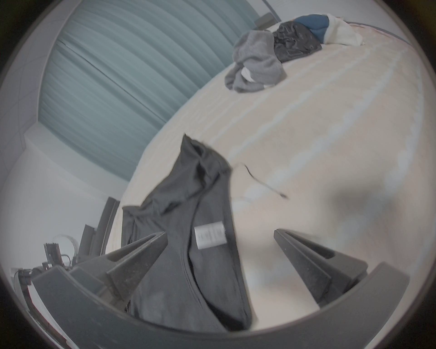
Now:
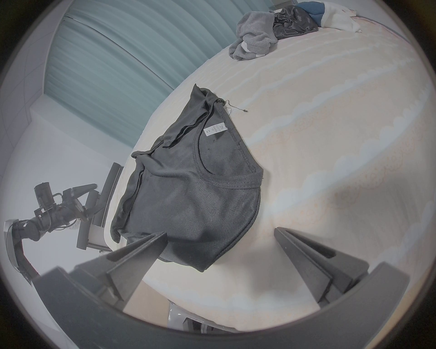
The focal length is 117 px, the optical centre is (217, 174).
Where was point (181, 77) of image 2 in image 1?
[172, 109]
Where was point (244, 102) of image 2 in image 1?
[278, 178]
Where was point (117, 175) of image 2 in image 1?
[112, 211]
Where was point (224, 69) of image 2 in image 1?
[223, 104]
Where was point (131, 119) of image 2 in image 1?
[125, 153]
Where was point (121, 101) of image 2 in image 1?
[114, 135]
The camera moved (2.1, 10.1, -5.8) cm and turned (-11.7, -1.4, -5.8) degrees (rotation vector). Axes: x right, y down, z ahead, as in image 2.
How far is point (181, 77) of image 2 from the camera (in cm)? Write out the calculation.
Match in image 1: (172, 109)
Lens distortion: too large to triangulate
Depth by eye ≈ 113.5 cm
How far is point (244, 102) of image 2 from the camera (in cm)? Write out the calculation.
Match in image 1: (278, 178)
Lens distortion: too large to triangulate
Depth by eye ≈ 16.3 cm
